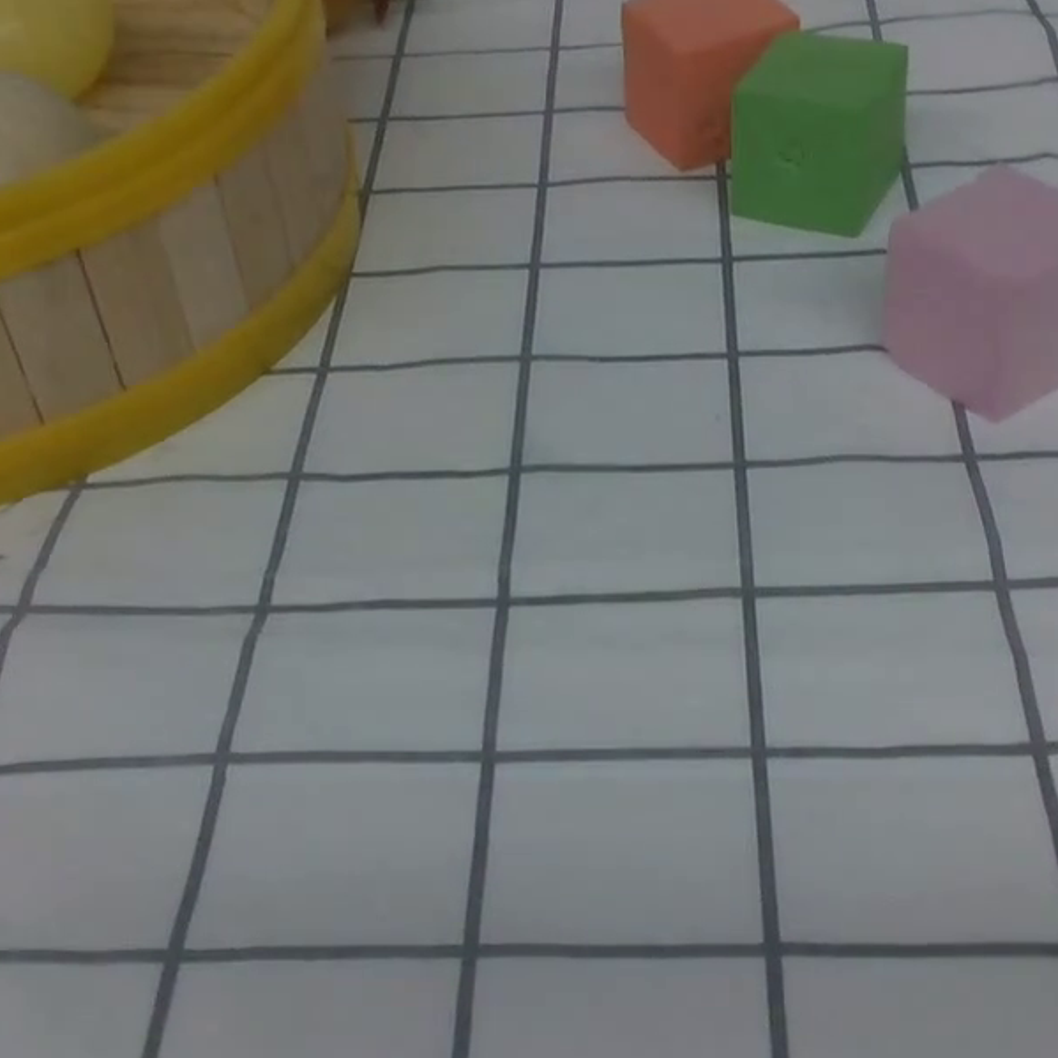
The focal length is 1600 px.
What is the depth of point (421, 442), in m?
0.357
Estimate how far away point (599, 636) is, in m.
0.309
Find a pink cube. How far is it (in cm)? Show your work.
Location: (1005, 255)
Edges: (946, 395), (1046, 187)
Apparent span = √((1046 - 946)² + (395 - 187)²) = 231 px
True span ≈ 4.9 cm
Depth = focal length × true span / apparent span = 1600 × 4.9 / 231 = 33.9 cm
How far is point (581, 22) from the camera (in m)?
0.502
